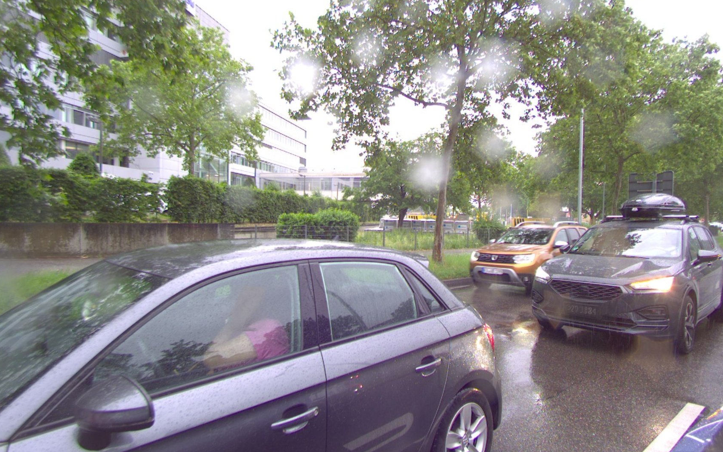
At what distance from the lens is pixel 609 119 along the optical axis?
21893mm

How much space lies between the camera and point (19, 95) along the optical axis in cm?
726

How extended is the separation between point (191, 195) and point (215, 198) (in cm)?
198

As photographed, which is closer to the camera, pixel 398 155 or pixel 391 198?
pixel 398 155

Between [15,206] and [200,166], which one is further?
[200,166]

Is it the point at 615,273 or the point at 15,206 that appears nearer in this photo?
the point at 615,273

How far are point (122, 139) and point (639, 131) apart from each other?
3054 cm

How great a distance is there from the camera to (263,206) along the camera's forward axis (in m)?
24.0

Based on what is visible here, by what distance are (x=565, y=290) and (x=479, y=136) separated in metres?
13.1

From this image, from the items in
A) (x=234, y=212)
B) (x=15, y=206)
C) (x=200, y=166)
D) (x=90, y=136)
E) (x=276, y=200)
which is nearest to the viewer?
(x=15, y=206)

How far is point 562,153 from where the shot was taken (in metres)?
23.5

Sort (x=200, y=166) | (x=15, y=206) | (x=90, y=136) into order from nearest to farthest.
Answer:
(x=15, y=206), (x=90, y=136), (x=200, y=166)

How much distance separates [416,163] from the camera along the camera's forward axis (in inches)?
1336

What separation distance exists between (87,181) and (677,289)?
17.1 m

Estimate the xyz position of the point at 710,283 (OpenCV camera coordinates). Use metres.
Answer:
(4.75, 0.75, 5.81)

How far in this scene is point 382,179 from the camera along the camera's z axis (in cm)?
3302

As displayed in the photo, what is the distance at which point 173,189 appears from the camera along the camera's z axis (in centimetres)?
1734

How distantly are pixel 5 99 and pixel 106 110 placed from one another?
5.58 feet

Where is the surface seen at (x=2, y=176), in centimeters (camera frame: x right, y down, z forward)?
(-1151, -154, 1350)

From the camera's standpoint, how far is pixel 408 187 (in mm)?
32115

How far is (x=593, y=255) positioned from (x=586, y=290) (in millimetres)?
936

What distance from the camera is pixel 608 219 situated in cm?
728

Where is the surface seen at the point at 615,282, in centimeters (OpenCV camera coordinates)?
(307, 66, 515)
